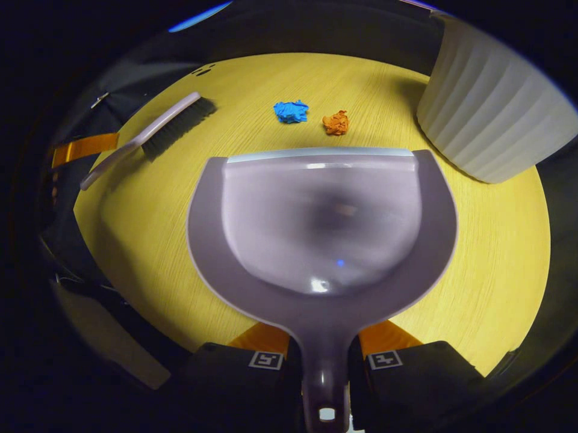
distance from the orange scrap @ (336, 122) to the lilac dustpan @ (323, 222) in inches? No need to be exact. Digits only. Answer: 6
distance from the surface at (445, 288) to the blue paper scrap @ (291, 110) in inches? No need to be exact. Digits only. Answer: 12
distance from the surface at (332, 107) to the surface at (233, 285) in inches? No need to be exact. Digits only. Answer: 11
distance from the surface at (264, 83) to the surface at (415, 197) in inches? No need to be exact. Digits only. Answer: 14
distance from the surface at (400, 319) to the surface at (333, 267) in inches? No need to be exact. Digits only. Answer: 4
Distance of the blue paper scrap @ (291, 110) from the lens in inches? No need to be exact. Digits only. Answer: 8
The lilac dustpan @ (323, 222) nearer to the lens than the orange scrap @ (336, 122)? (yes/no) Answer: Yes.
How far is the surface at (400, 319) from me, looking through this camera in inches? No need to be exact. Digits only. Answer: 5
